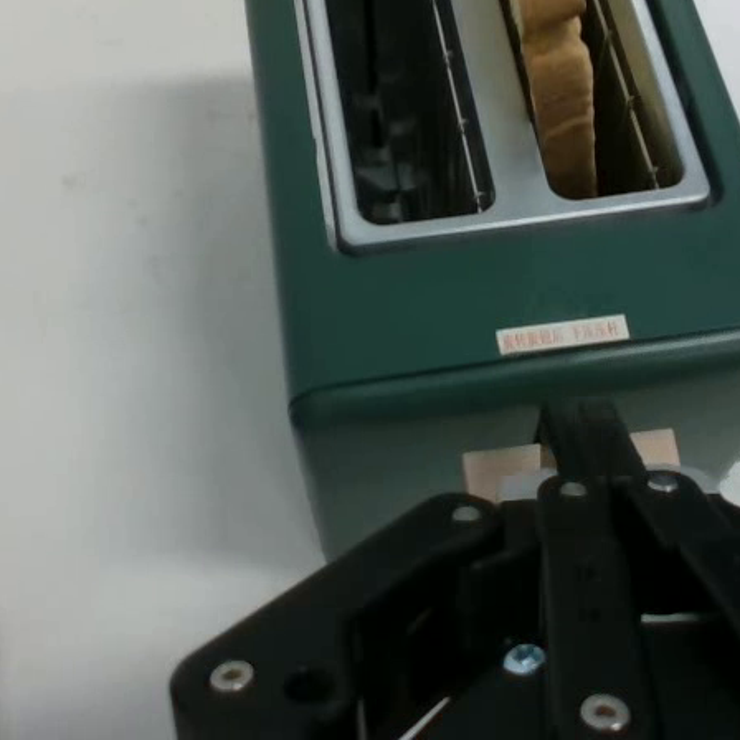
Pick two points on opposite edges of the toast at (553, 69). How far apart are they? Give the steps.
Real span ≈ 1.6 cm
Endpoints: (527, 75), (590, 62)
Apparent span = √((590 − 527)² + (75 − 62)²) = 64 px
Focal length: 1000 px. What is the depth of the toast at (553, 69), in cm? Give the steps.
Depth = focal length × real span / apparent span = 1000 × 1.6 / 64 = 25.0 cm
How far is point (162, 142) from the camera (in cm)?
45.2
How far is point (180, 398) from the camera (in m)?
0.393
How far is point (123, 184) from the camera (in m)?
0.441
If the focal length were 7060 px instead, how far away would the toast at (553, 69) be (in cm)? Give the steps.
Depth = focal length × real span / apparent span = 7060 × 1.6 / 64 = 176.5 cm
